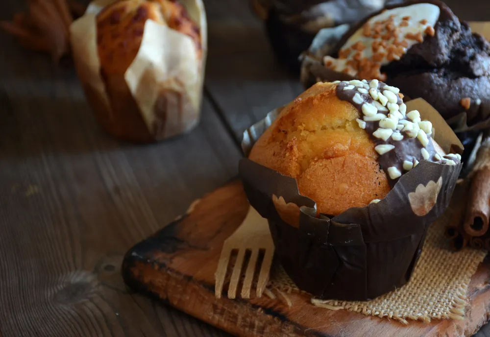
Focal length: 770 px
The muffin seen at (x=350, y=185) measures 3 inches across.
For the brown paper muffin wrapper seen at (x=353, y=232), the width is 3 inches.
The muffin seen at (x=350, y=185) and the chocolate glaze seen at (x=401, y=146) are 1 inch apart.
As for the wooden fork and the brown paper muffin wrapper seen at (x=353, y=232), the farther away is the wooden fork.
